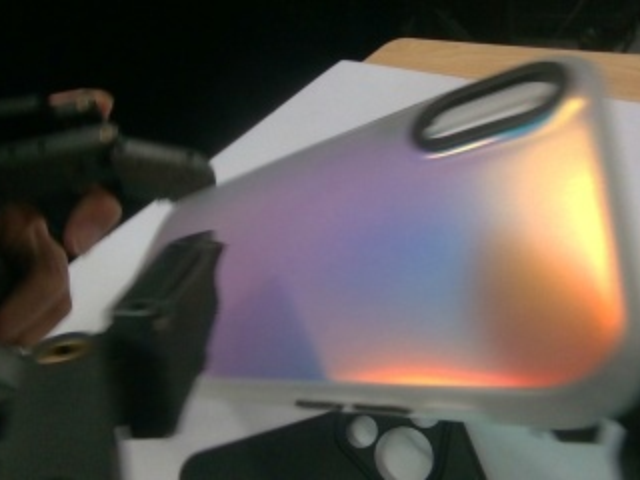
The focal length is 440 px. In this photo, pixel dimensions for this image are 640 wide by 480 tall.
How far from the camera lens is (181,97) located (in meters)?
0.99

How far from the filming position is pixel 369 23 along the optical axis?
144.6 cm

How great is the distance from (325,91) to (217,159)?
0.16m

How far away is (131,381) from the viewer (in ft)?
0.25

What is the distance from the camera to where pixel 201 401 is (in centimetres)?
29.4

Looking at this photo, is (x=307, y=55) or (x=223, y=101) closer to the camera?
(x=223, y=101)

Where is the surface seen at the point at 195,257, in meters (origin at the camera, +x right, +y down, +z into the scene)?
(-0.027, 0.004, 0.094)

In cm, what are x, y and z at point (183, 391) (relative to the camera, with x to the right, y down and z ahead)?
(-2.6, 2.9, 8.3)

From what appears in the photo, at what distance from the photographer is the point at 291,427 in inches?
9.83

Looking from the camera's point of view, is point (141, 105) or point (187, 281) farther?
point (141, 105)

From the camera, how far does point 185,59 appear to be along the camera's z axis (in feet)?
3.19

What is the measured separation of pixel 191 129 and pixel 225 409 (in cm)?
87.4

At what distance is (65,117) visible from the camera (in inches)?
6.42

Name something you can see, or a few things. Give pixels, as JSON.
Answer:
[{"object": "rainbow phone case", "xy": [419, 261]}]

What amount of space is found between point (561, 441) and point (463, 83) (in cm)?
35.2

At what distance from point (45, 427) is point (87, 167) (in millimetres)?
120

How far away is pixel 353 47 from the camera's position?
142.1 centimetres

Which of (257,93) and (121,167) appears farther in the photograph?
(257,93)
